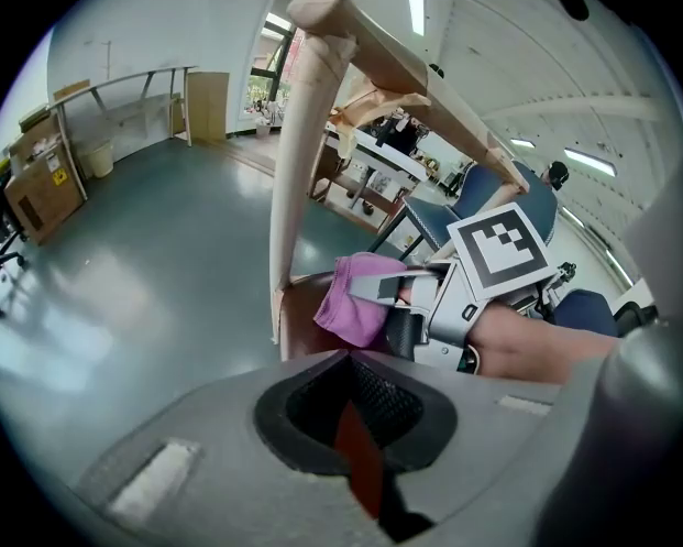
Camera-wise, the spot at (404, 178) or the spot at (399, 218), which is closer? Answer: spot at (399, 218)
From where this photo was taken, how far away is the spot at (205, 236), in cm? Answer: 63.7
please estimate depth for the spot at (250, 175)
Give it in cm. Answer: 101.6
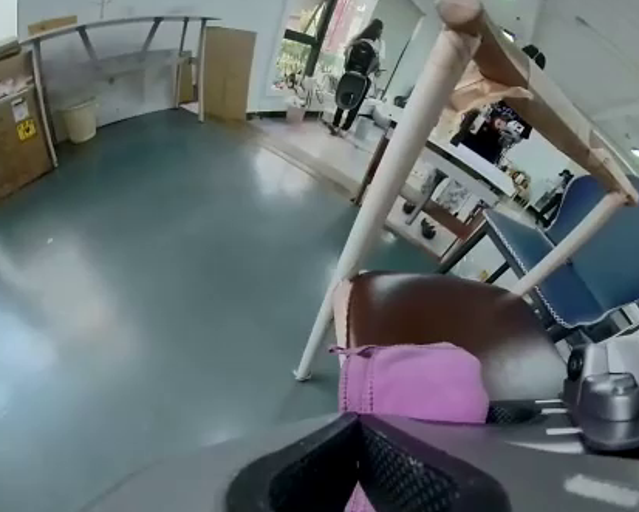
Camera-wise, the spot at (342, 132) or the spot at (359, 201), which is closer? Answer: spot at (359, 201)
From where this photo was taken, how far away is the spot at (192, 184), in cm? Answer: 103.8
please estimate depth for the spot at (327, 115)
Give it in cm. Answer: 329.9
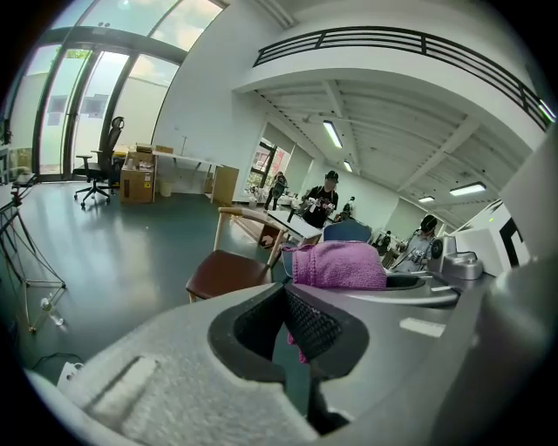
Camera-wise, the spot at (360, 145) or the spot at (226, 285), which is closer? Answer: spot at (226, 285)
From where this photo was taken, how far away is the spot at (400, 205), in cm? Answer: 457.5
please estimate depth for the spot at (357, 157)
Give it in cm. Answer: 385.0
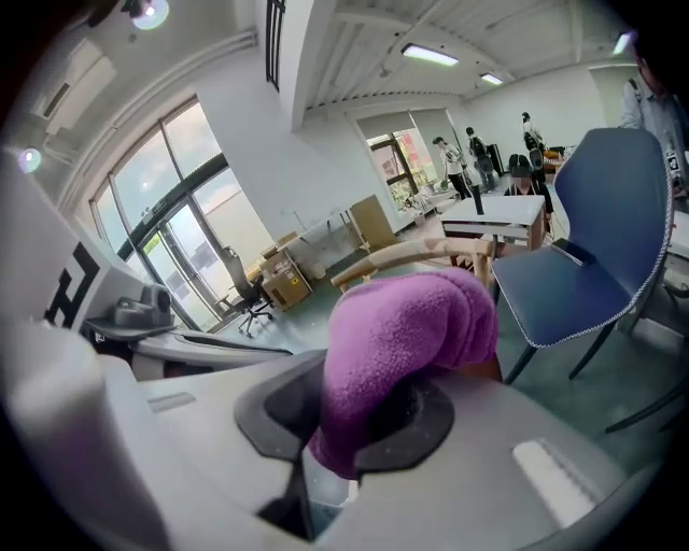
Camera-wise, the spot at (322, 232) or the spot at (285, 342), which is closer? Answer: spot at (285, 342)
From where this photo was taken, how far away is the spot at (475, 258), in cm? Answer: 26.4
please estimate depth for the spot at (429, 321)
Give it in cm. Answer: 6.1
